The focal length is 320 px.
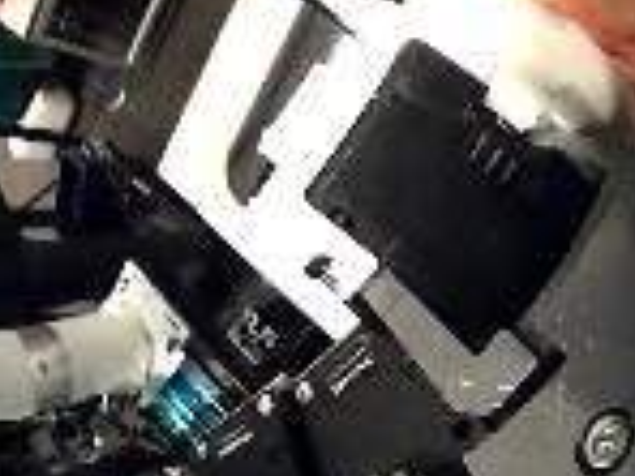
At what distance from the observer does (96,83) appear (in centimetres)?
132.2

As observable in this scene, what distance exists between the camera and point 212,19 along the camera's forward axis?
1052mm

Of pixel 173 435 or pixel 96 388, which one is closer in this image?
pixel 96 388

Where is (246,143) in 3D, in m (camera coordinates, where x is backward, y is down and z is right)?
(-0.296, -0.089, -0.064)

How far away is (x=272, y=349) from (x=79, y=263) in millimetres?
380

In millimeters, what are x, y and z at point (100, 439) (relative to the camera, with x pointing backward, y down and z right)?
(-368, 316, -277)

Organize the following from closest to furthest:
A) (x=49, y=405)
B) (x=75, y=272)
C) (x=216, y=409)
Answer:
(x=49, y=405), (x=216, y=409), (x=75, y=272)

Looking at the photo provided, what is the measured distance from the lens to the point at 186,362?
357 mm

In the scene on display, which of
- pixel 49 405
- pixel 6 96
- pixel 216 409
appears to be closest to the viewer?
pixel 49 405

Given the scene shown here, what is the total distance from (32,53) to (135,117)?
86.6cm

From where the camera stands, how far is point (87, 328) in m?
0.296

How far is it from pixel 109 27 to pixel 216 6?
2.593 ft

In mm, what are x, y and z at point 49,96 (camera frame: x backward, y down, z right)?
(-1206, -752, -1398)

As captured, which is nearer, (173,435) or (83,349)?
(83,349)

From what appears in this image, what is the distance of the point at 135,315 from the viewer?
36.4 centimetres

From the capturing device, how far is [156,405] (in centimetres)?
38.2

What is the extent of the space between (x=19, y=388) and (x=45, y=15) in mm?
1159

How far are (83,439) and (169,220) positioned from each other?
0.745 metres

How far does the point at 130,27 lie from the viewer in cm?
120.2

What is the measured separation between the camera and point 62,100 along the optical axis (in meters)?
1.283

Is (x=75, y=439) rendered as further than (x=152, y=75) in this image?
No

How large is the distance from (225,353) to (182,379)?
0.069 meters

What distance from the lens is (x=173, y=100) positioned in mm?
1145
